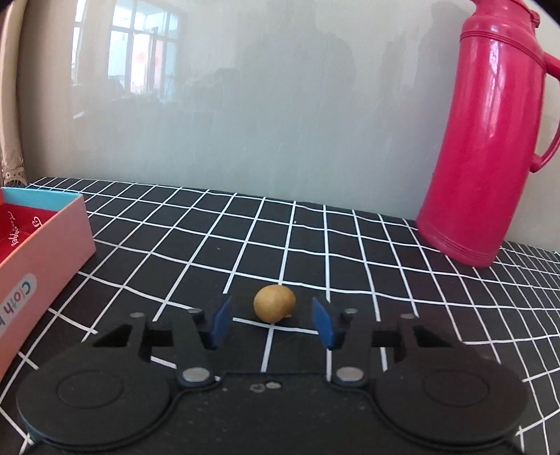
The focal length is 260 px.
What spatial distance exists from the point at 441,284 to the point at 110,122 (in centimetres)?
52.1

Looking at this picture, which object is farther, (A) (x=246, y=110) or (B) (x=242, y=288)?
(A) (x=246, y=110)

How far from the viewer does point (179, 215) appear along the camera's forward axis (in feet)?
0.914

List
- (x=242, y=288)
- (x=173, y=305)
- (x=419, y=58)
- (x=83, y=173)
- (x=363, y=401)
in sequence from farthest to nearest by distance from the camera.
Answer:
1. (x=83, y=173)
2. (x=419, y=58)
3. (x=242, y=288)
4. (x=173, y=305)
5. (x=363, y=401)

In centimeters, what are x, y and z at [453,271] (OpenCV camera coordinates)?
(20.3, 3.8, 24.2)

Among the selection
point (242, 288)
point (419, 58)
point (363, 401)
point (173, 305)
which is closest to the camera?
point (363, 401)

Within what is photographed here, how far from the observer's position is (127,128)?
0.348m

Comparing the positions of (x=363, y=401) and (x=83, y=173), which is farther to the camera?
(x=83, y=173)

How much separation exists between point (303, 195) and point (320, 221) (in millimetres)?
84

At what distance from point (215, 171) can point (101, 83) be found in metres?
0.268

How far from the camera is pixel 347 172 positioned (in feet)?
1.146

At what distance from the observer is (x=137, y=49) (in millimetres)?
280

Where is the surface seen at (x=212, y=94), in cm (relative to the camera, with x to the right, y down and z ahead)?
(-8.5, -20.0, 31.5)

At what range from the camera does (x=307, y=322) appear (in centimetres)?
17.5

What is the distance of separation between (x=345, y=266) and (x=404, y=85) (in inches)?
10.20

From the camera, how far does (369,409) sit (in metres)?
0.044

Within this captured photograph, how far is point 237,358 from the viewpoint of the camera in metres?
0.145

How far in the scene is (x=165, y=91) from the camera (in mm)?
316

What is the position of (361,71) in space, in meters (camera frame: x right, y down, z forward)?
(0.115, -0.218, 0.277)

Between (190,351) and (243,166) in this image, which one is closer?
(190,351)

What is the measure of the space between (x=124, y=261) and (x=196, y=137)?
224 mm

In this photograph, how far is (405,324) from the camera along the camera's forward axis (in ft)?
0.257

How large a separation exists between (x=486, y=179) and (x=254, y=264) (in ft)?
0.897
